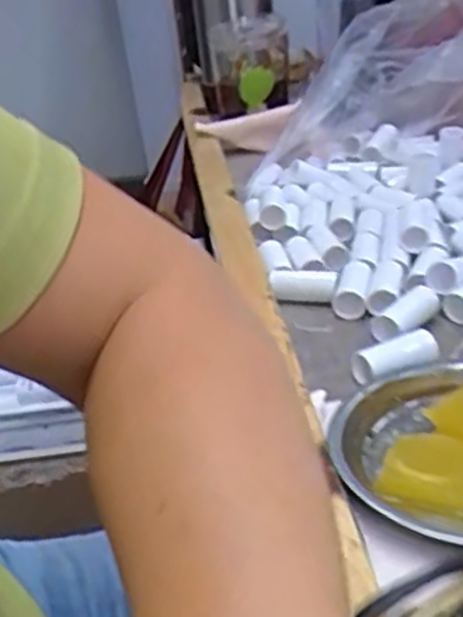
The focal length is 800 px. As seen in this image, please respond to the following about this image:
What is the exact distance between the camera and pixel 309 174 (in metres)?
0.694

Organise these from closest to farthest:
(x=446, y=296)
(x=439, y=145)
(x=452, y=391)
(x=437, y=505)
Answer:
(x=437, y=505), (x=452, y=391), (x=446, y=296), (x=439, y=145)

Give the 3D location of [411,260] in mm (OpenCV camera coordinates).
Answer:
(122, -33, 547)

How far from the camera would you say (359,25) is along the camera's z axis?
756 millimetres

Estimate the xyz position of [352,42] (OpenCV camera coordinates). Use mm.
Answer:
(115, -253, 765)

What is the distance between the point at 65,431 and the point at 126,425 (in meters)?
0.501

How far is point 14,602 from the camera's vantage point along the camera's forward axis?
39.2 cm

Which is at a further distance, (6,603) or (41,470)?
(41,470)

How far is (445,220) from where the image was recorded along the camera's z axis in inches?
23.35

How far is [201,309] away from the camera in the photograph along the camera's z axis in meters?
0.262

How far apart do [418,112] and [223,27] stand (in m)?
0.289

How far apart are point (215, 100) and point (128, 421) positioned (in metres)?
0.756

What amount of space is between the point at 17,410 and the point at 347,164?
1.223ft

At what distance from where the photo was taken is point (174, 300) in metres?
0.263

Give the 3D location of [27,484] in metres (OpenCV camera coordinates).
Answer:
(-0.188, 0.162, 0.730)

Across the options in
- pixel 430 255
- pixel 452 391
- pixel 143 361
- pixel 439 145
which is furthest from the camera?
pixel 439 145

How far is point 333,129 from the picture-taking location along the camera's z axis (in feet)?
2.568

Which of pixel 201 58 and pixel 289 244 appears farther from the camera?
pixel 201 58

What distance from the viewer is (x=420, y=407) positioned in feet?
1.338

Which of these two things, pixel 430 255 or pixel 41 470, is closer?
pixel 430 255

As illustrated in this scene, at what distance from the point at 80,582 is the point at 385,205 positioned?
0.361 metres

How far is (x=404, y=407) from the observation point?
41.0cm

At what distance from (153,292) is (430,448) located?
175 mm
